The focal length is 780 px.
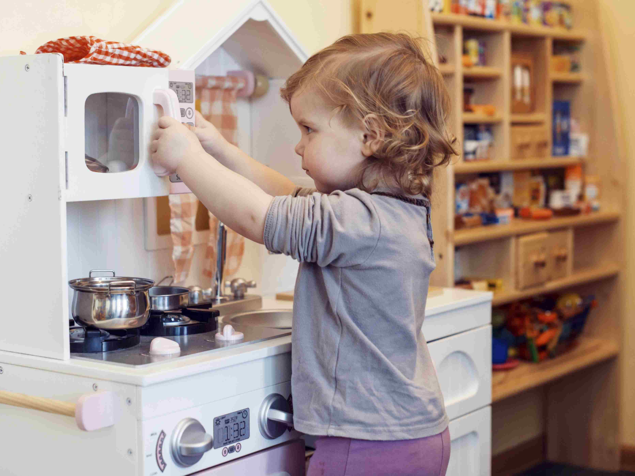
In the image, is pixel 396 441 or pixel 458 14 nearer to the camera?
pixel 396 441

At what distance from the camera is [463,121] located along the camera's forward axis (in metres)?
2.35

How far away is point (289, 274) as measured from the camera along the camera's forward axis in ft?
6.34

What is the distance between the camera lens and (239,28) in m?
1.63

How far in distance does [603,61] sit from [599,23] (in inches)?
5.5

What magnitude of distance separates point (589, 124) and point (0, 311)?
240 centimetres

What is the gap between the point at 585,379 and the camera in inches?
120

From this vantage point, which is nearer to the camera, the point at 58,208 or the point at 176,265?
the point at 58,208

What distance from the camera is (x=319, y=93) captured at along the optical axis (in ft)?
3.75

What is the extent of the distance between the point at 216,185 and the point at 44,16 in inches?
21.8

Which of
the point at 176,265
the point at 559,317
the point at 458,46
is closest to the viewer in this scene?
the point at 176,265

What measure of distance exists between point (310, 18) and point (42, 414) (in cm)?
127

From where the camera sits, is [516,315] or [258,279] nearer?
[258,279]

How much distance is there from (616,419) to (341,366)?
2235 mm

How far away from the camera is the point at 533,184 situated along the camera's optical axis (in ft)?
9.39

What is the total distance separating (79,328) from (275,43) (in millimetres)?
767

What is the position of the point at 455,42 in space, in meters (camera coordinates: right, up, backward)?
(0.40, 0.57, -2.27)

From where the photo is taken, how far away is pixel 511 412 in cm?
299

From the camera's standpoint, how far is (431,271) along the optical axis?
1176 mm

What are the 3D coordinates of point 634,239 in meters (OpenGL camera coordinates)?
(1.21, -0.01, -2.97)

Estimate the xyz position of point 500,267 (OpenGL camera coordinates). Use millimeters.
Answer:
(591, -96, -2501)

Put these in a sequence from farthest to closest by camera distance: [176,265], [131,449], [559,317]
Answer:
[559,317]
[176,265]
[131,449]

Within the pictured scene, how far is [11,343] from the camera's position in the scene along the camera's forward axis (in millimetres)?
1176
